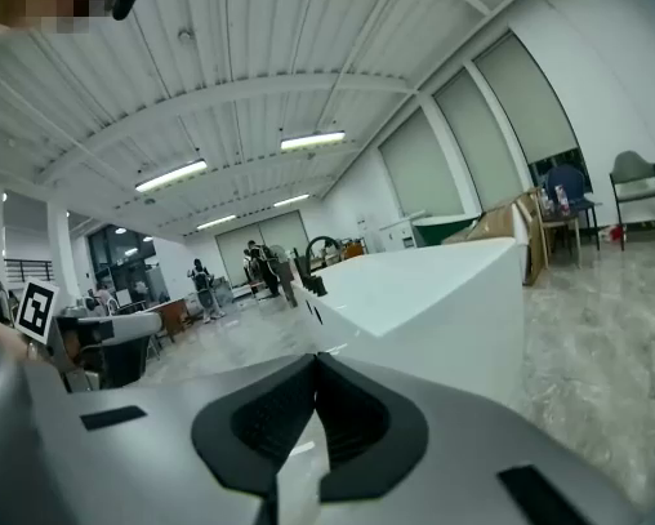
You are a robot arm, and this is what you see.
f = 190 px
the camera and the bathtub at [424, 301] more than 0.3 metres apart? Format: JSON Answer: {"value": true}
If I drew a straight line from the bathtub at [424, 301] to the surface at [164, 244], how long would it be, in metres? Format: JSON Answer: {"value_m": 6.76}
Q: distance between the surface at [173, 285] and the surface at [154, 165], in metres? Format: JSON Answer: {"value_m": 3.94}
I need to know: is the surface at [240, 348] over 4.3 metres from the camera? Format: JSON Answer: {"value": false}
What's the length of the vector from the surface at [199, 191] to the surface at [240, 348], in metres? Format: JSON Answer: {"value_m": 3.66}
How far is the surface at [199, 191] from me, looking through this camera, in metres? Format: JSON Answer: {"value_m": 3.76}
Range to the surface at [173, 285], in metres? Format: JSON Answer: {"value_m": 4.92}
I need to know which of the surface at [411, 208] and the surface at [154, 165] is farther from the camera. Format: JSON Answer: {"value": "surface at [411, 208]"}
